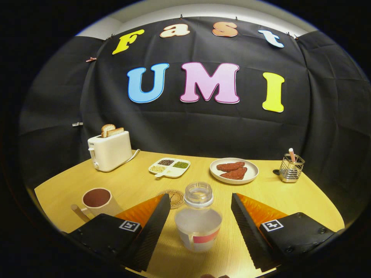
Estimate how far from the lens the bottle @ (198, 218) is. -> 0.115 m.
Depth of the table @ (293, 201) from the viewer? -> 0.220 m.
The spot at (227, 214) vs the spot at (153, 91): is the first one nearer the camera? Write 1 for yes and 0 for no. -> 1
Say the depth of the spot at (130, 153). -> 0.615 m.
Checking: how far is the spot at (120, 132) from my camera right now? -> 0.563 m.
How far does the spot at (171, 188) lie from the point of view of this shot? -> 0.350 m.
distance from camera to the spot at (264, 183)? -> 0.345 m.
